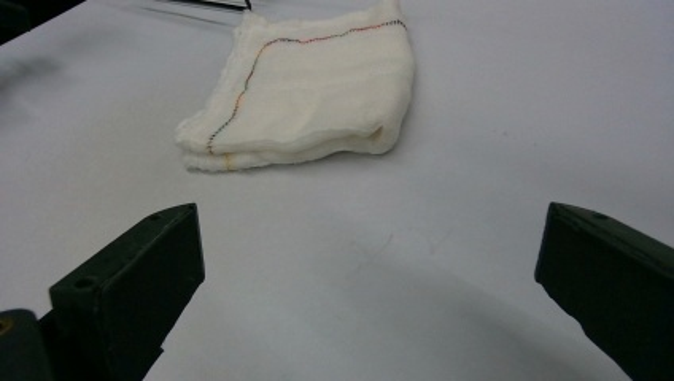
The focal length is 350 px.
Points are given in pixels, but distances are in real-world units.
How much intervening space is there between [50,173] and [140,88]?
3.88 inches

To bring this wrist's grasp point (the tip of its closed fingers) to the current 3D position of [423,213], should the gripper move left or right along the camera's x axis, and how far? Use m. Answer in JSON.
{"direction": "right", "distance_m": 0.030}

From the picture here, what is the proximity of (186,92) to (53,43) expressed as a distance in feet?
0.986

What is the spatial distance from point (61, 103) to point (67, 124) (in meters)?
0.047

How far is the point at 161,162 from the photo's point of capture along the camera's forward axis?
22.4 cm

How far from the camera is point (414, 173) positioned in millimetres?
170

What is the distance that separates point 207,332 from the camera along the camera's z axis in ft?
0.472

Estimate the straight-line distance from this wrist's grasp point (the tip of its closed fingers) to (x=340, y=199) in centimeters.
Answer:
5.9

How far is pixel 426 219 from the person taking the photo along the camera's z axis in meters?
0.153

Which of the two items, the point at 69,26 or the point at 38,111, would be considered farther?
the point at 69,26

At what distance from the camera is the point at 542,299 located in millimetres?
122

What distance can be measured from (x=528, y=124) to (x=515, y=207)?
0.052m

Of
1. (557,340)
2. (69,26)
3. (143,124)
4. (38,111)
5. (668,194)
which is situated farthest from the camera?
(69,26)

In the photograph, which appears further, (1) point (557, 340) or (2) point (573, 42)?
(2) point (573, 42)

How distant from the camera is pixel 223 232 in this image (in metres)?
0.175

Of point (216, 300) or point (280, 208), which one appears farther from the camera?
point (280, 208)

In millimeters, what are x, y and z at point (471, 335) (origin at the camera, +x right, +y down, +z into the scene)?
(47, 51, 120)

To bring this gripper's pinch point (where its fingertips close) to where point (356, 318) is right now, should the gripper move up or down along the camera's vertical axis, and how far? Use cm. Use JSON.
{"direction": "down", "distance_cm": 4.3}

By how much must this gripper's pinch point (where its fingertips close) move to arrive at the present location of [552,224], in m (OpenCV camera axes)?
(0.043, 0.002, -0.030)

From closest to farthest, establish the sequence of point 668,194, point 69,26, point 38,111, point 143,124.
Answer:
1. point 668,194
2. point 143,124
3. point 38,111
4. point 69,26

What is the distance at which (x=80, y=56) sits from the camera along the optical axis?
378 millimetres

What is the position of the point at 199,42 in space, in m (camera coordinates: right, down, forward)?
(-0.130, -0.141, 0.326)

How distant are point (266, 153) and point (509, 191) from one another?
12.4cm

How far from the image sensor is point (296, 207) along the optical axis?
0.175 m

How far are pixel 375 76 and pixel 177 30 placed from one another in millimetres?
264

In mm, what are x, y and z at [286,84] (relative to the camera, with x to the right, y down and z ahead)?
(-31, -66, 215)

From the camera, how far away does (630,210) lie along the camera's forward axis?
0.134 meters
